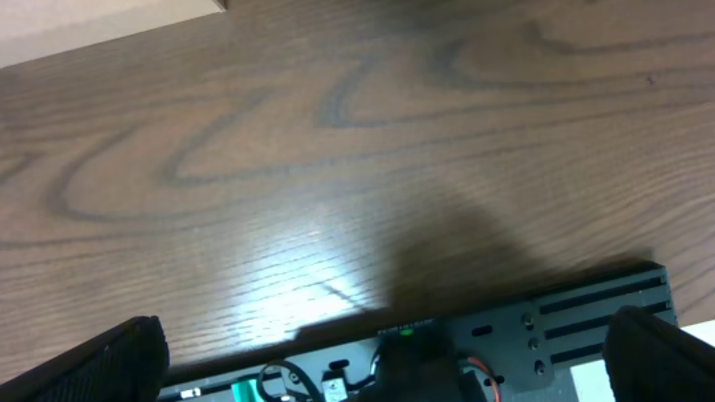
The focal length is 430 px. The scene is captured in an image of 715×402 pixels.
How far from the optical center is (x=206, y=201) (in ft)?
1.149

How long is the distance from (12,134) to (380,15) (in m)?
0.312

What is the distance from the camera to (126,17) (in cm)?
30.0

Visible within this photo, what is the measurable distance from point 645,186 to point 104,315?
1.479 feet

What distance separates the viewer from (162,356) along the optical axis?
0.097m

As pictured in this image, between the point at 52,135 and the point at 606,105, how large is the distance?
1.452 feet

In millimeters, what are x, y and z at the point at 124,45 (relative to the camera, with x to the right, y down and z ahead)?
(-185, -124, 343)

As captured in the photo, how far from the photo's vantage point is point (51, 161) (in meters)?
0.355

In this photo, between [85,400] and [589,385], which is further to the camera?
[589,385]

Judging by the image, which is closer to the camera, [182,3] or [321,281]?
[182,3]

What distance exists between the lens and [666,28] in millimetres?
317

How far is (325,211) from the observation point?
345 mm

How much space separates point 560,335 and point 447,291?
8.8 cm

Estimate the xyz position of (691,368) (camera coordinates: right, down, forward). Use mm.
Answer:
(54, 27, 68)

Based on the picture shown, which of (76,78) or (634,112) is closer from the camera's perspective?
(634,112)

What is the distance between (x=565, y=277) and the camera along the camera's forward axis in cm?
33.9

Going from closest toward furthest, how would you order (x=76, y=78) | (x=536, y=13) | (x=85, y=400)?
(x=85, y=400), (x=536, y=13), (x=76, y=78)

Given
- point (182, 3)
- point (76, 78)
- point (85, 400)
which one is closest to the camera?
point (85, 400)

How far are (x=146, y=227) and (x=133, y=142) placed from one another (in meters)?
0.069

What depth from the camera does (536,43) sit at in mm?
324

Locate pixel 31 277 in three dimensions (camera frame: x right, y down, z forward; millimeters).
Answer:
(-271, 64, 365)

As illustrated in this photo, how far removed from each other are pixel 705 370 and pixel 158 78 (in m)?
0.371

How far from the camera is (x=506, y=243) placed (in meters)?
0.339
